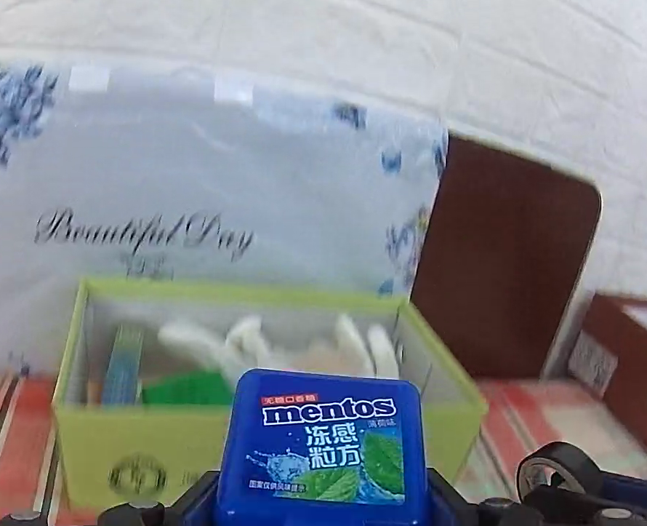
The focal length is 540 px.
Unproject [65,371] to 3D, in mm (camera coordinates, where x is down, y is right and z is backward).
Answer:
(59, -150, -283)

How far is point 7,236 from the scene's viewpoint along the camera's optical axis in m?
0.36

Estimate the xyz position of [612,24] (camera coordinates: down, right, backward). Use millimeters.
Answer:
(-260, 295, -467)

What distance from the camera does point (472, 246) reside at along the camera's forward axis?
0.49m

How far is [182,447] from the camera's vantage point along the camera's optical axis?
28.5 centimetres

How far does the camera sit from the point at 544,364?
583mm

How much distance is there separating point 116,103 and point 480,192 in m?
0.31

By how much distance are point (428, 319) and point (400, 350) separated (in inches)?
2.47

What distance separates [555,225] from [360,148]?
229 mm

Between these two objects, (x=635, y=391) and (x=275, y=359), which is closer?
(x=275, y=359)

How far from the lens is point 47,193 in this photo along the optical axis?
36.1cm

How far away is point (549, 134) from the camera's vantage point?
1.631 feet

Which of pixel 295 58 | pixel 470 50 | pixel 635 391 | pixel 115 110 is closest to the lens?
pixel 115 110

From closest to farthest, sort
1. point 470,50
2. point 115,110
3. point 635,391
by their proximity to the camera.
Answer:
point 115,110 < point 470,50 < point 635,391

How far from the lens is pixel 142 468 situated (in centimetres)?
28.5

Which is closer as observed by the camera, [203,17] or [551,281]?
[203,17]

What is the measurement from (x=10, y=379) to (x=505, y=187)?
0.47 meters

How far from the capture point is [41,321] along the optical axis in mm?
396

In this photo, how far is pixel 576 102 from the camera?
49.1cm

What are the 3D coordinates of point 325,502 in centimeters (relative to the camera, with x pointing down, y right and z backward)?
(5.8, 0.0, -12.3)

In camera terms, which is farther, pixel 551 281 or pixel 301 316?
pixel 551 281

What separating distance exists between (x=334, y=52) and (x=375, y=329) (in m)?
0.23

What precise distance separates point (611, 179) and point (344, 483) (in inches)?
21.48
